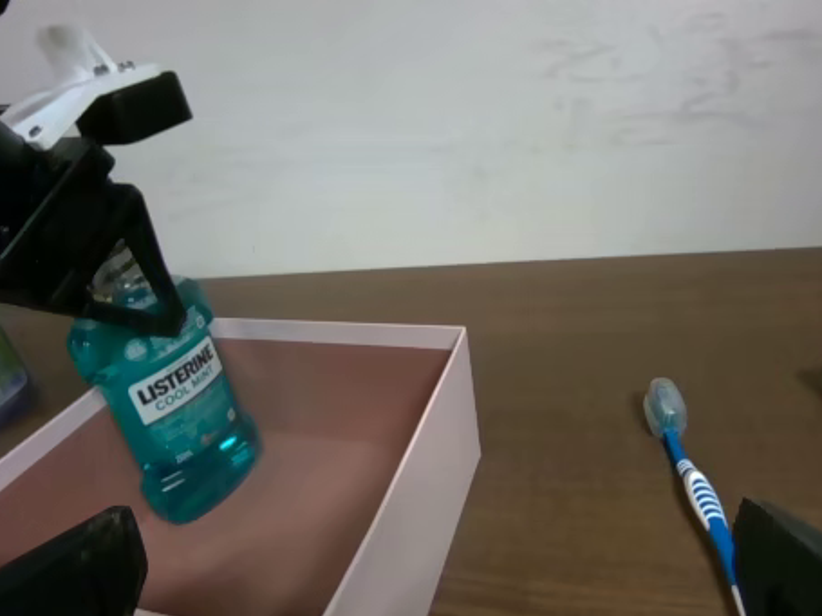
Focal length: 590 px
Would moving the gripper 0.1 m in its pointing direction leave it still before the toothbrush at (x=663, y=398)? Reply YES or NO.
YES.
The mouthwash bottle at (x=158, y=376) is on the left or the right of the end effector?
left
Does the toothbrush at (x=663, y=398) lie on the left-hand or right-hand side of the gripper?
right
Determine the axial distance between the fingertips and the mouthwash bottle at (x=158, y=376). Use m.
0.193
